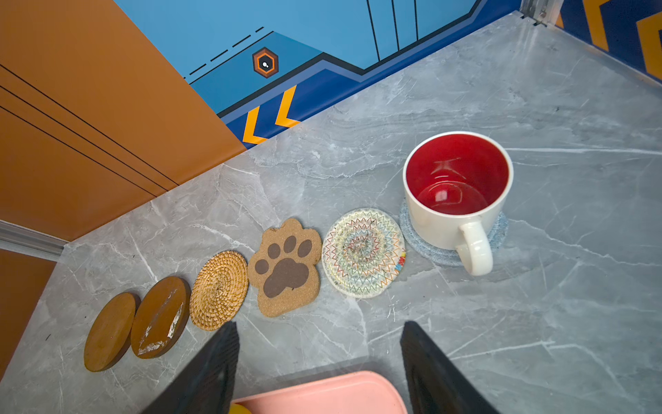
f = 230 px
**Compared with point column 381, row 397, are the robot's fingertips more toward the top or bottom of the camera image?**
The robot's fingertips are nearer the top of the camera image than point column 381, row 397.

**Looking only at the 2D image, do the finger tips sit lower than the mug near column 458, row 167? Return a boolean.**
True.

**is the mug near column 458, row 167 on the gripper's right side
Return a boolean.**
True

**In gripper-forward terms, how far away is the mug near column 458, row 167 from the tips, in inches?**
The mug near column 458, row 167: 6.7 in.

